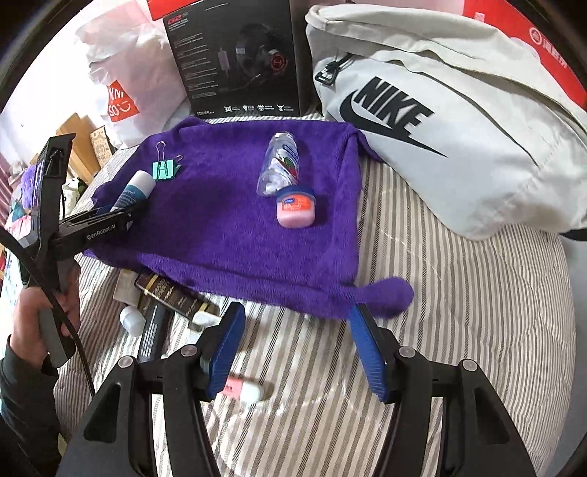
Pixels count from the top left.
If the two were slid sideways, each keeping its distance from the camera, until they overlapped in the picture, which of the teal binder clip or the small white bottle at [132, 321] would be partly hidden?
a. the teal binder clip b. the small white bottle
a
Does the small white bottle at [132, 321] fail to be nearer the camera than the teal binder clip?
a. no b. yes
a
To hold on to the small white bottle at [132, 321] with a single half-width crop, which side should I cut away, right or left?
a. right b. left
a
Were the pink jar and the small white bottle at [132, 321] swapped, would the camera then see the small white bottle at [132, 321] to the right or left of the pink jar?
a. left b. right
b
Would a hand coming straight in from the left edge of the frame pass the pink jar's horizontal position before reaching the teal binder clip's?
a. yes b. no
b
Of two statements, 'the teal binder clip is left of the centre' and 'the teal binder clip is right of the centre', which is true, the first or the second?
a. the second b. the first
b
